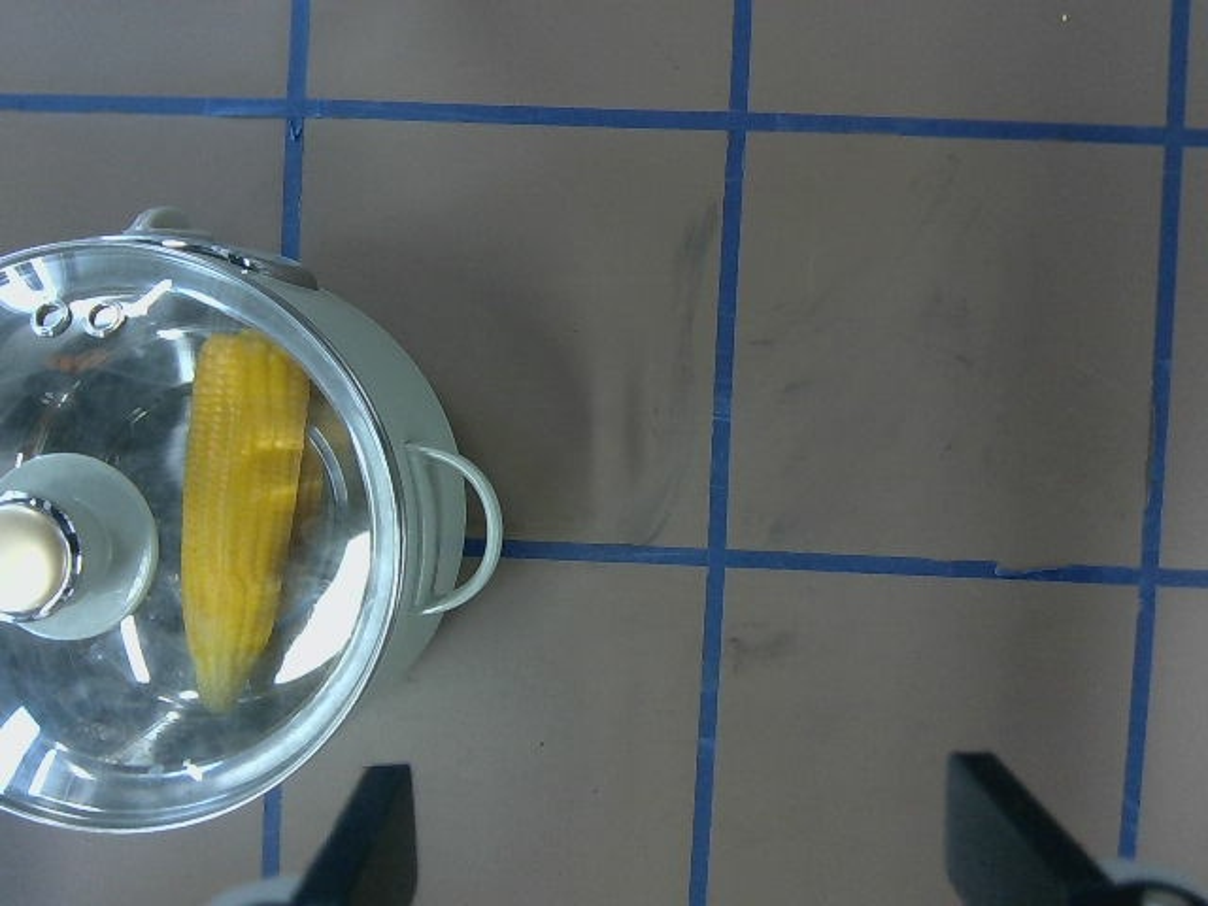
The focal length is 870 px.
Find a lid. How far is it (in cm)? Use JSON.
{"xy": [112, 754], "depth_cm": 38.8}
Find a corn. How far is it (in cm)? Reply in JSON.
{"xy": [246, 529], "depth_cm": 39.4}
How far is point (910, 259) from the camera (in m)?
0.47
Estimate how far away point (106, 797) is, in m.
0.38
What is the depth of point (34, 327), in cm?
36.7
